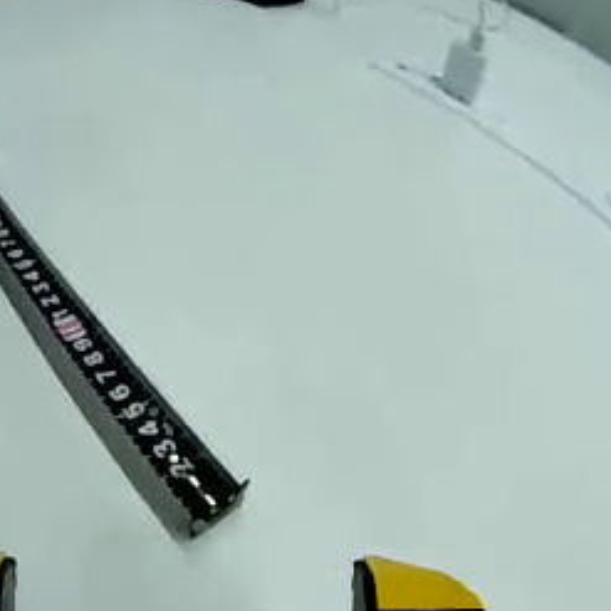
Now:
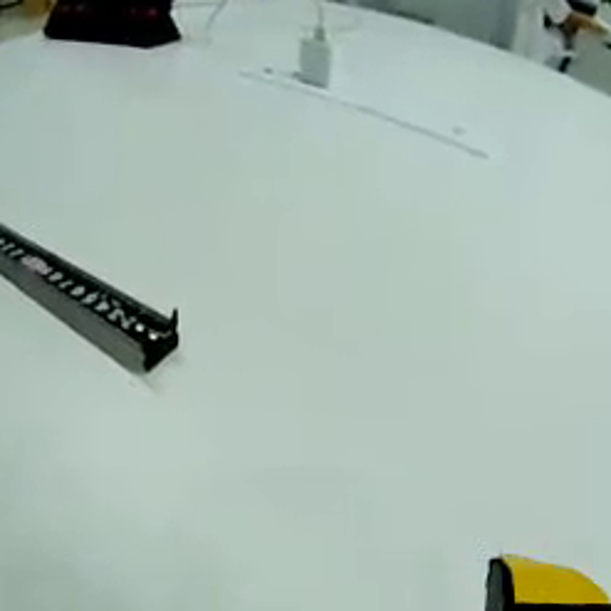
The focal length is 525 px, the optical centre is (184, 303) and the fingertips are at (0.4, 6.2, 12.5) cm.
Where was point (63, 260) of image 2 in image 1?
[101, 324]
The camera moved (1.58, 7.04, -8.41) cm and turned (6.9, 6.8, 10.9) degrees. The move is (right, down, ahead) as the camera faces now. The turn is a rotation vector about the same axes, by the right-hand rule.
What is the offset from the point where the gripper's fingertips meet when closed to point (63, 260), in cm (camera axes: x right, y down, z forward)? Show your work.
In image 1: (101, 324)
Lens distortion: small
With the camera's turn undone = (101, 324) rotated by (-6.9, -6.8, -10.9) degrees = (46, 411)
Disparity in y = 411 - 260 = 151 px
Pixels from centre = 411 - 303 = 108 px
Depth = (focal length · move down - pixels from centre · move ahead) / disparity = (525 · 7.04 - 108 · (-8.41)) / 151 = (3696 - (-908.28)) / 151 = 4604.28 / 151 = 30.5 cm
Right of the camera ≈ -7.2 cm
Down from the camera ≈ -2.5 cm
Offset = (right, down, depth) - fingertips = (-7.2, -2.5, 30.5) - (0.4, 6.2, 12.5) = (-7.6, -8.7, 18.0) cm
Would closing now pinch that exact spot? no
